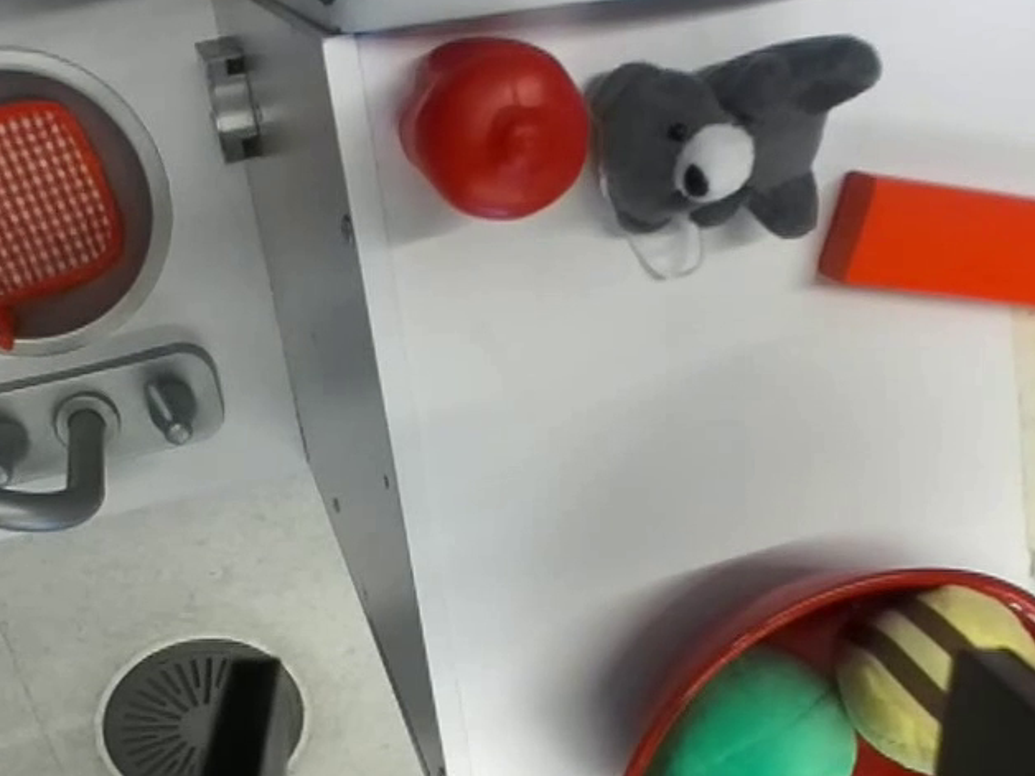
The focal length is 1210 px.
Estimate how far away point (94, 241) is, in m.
0.70
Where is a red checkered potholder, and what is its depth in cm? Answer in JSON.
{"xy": [15, 208], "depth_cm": 68.5}
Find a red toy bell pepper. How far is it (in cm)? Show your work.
Pixel: (498, 126)
Edge pixels: (432, 53), (559, 196)
Size in the image = sqrt((559 - 432)^2 + (196 - 53)^2) = 191 px
True size ≈ 4.5 cm
Distance from the camera = focal length * true size / size in the image = 1210 * 4.5 / 191 = 28.5 cm
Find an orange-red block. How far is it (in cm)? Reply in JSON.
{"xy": [979, 244], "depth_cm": 34.6}
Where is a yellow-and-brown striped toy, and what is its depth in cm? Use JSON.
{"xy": [907, 664], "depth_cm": 32.9}
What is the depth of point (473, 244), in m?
0.33
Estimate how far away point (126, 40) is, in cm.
62.9
